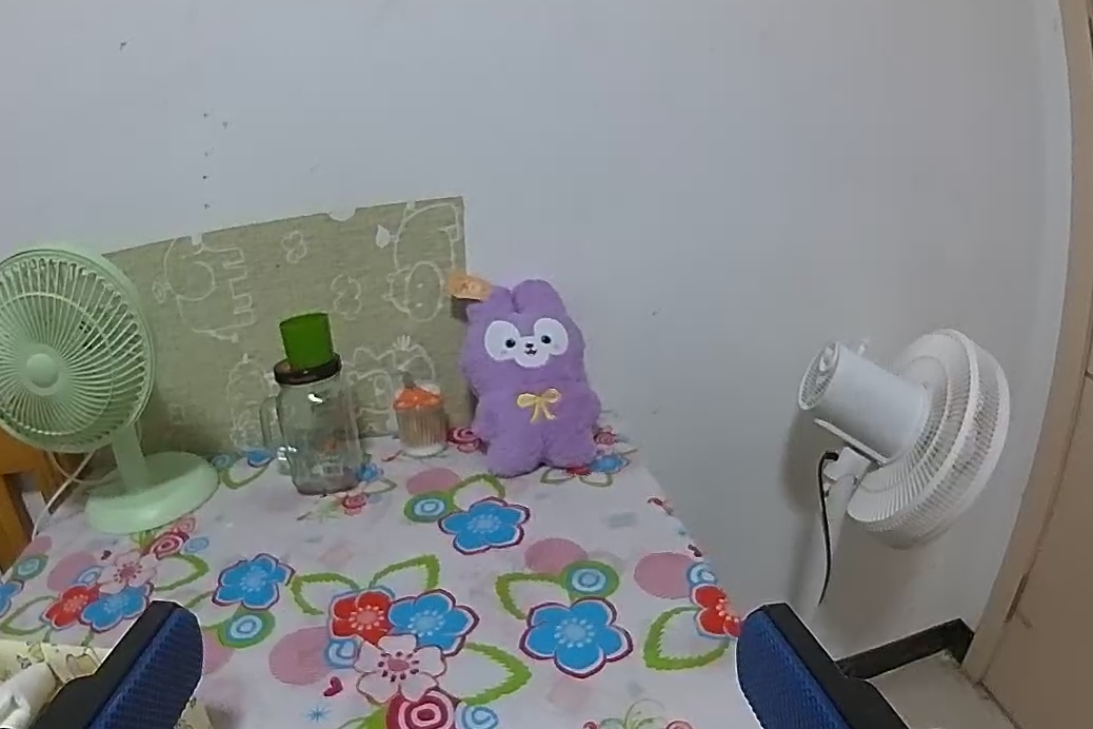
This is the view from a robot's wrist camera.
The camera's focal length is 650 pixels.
Would the mint-green desk fan get closer to the centre if the camera's view shifted left? Answer: Yes.
If this photo were mirrored horizontally, which would appear on the left, the purple plush bunny or the mint-green desk fan? Answer: The purple plush bunny.
If the image is rotated 180 degrees, which side of the purple plush bunny does the green lid end up on: right or left? Answer: Right.
If this image were split down the middle into two tiles, which tile would hold the green lid, right or left? Answer: Left.
